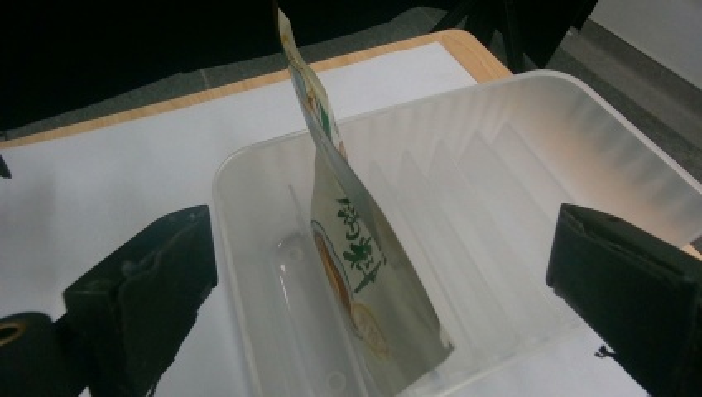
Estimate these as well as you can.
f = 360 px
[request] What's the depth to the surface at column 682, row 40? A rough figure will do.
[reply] That's 120 cm.
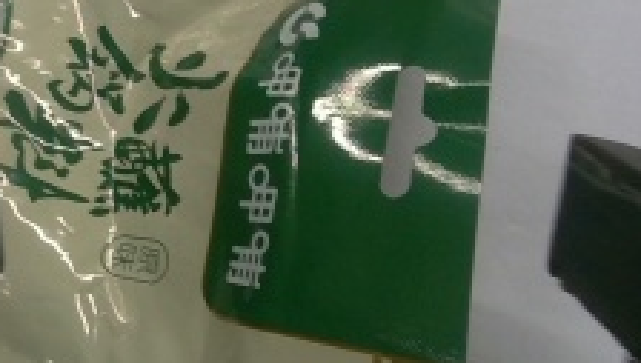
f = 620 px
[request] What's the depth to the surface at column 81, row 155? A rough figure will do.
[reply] That's 14 cm.
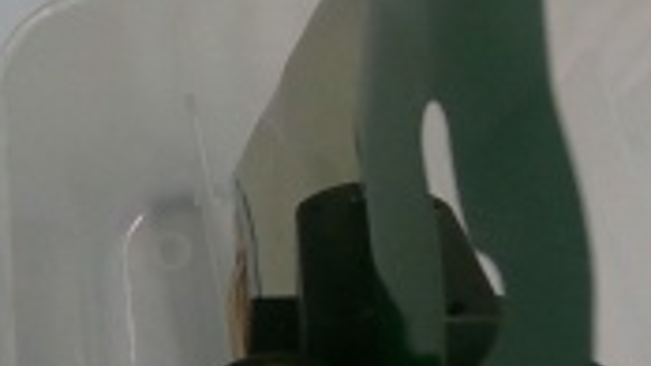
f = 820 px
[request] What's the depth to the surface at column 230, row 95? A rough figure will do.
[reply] That's 20 cm.
